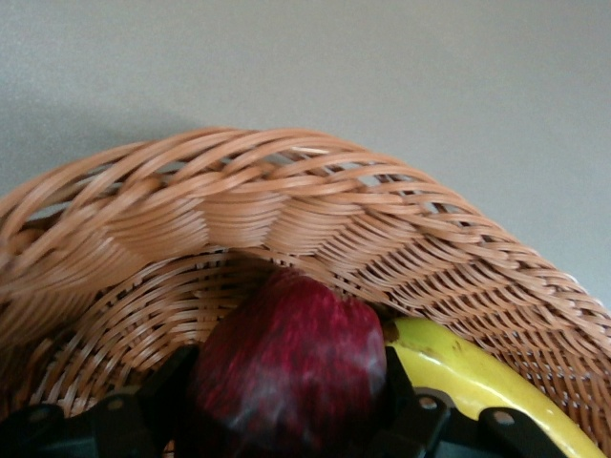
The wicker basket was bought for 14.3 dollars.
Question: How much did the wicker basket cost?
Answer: 14.3 dollars

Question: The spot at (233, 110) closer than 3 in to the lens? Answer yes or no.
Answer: No

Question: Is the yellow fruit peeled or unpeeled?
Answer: Unpeeled

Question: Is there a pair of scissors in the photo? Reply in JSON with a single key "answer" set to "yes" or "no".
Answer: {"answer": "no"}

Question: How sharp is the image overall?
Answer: The image is a little soft and grainy, but the main objects are still clear.

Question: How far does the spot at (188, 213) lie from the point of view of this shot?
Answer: 4.2 in

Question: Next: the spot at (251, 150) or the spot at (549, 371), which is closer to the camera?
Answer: The spot at (251, 150)

